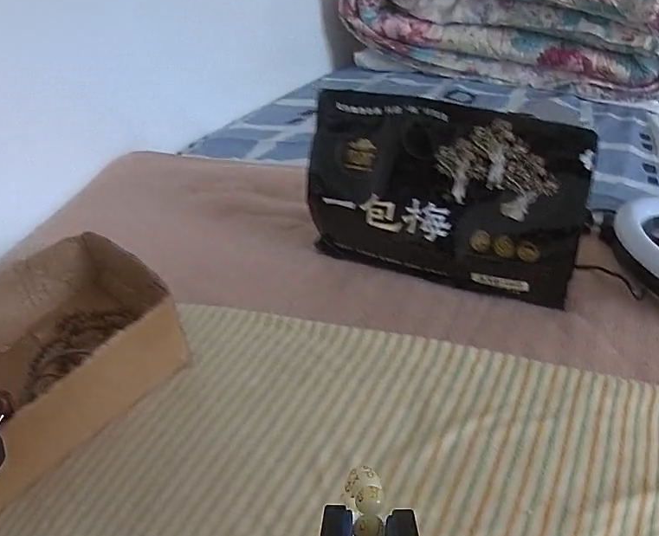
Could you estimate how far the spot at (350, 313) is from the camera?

41.8 centimeters.

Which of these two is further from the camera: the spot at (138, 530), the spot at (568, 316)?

The spot at (568, 316).

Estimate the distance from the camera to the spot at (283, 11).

101.3 centimeters.

